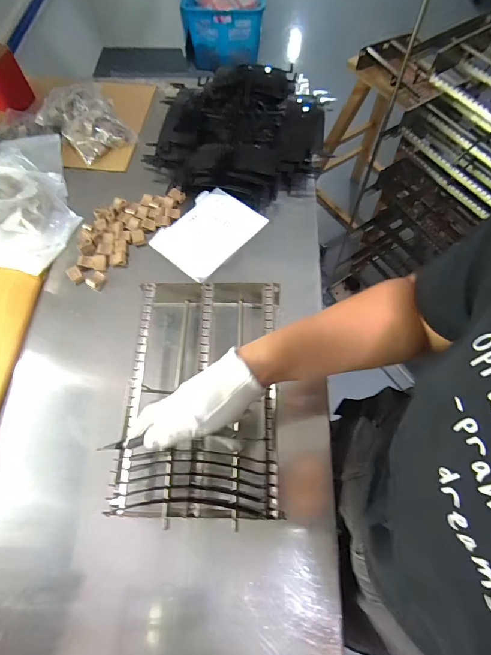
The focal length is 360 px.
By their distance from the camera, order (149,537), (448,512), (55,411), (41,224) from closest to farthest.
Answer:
(448,512) → (149,537) → (55,411) → (41,224)

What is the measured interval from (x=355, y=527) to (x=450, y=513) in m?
0.197

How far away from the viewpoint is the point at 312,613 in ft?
1.334

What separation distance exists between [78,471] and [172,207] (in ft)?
1.519

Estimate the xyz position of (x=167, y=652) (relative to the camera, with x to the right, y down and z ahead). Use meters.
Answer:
(-0.086, 0.357, 0.398)

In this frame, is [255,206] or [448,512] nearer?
[448,512]

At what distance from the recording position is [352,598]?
0.428m

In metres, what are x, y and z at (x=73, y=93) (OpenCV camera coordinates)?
(-0.368, -0.503, 0.758)

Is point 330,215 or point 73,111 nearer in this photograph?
point 73,111

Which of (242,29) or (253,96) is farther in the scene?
(242,29)

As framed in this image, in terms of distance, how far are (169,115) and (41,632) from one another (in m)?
0.882

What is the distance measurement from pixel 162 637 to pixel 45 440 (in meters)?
0.283

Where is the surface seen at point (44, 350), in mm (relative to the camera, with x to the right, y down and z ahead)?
(-311, 33, 551)

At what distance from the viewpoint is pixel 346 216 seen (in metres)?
1.498

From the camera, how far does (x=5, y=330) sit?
21.93 inches

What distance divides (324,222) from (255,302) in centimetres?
112.2

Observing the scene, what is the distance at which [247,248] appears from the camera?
622 millimetres

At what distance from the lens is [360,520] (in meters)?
0.376

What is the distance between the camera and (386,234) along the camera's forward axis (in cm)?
125.9

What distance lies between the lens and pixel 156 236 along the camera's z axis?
25.06 inches

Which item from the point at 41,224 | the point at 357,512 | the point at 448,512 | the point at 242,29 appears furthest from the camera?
the point at 242,29

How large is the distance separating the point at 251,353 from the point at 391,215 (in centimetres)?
98.3

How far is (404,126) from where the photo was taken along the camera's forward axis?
82.5 cm
